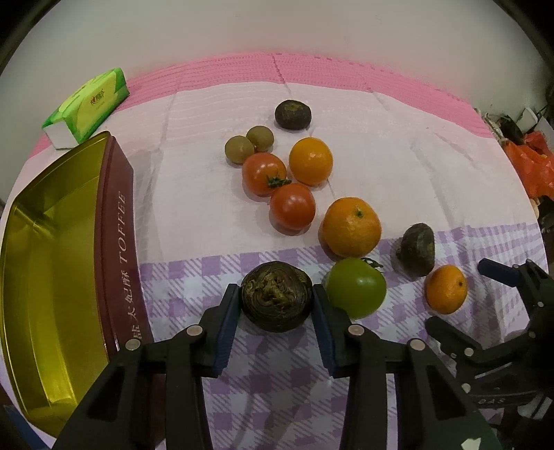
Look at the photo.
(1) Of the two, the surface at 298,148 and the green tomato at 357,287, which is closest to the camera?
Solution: the green tomato at 357,287
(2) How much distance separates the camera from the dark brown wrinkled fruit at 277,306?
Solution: 10.1 cm
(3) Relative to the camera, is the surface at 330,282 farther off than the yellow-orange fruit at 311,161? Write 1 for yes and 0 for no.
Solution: 0
